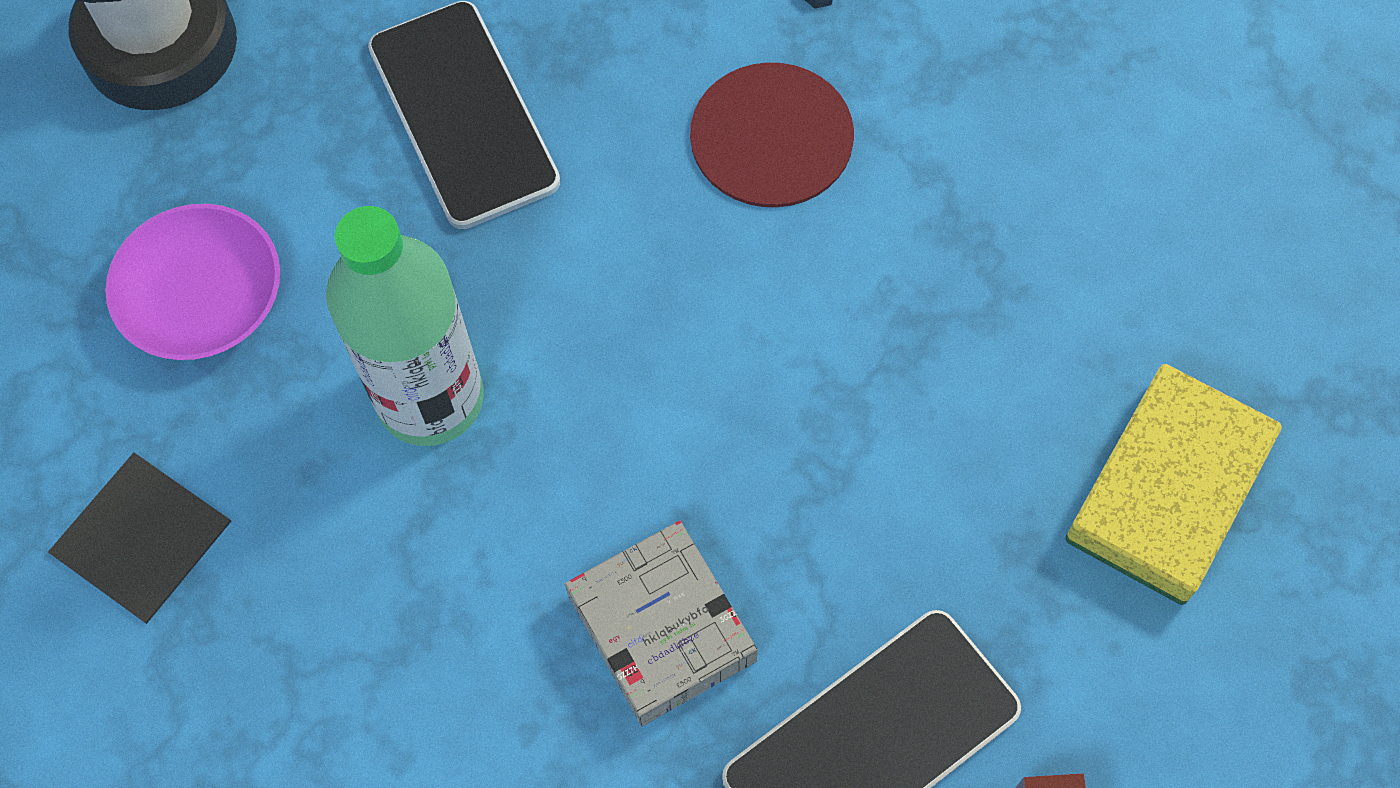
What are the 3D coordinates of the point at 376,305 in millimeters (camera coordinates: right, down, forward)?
(-157, -43, 881)

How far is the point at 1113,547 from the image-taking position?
0.968 metres

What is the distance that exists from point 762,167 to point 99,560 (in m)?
0.440

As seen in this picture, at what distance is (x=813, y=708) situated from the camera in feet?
3.133

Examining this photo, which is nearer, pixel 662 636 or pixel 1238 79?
pixel 662 636

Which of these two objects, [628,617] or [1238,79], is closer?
[628,617]

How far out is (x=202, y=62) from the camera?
109.0 cm

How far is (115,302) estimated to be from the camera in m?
1.042

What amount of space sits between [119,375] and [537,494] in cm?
25.3

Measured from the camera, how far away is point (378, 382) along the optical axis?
3.103 feet

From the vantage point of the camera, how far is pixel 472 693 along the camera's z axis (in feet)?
3.179

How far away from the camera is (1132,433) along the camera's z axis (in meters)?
0.992

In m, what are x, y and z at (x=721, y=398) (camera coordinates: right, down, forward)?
(0.012, 0.003, 1.033)

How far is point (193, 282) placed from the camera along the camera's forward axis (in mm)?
1061

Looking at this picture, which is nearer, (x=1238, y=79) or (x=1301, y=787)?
(x=1301, y=787)

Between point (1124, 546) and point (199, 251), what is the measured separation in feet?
1.819

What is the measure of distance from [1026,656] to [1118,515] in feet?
0.295
